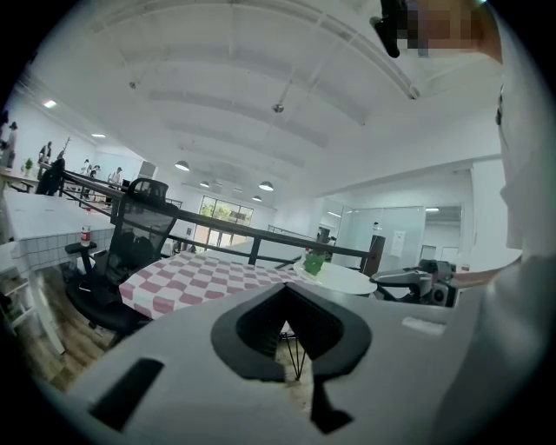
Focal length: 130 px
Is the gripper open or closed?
Partly open at the base, with the tips meeting.

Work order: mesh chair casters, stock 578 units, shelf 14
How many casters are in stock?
There are 578 units of mesh chair casters in stock.

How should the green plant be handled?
Hold it gently by its base and avoid squeezing the leaves.

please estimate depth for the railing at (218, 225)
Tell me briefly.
Roughly 1.08 metres from the viewpoint.

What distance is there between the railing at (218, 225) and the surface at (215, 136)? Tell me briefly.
About 4.73 metres apart.

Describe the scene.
This is a wide, fisheye view of a bright indoor space with a white ceiling and hanging lamps. A table with a checked cloth, a black mesh office chair and a round white table with a green plant stand near a dark railing. Glass partitions and more work areas are visible in the background.

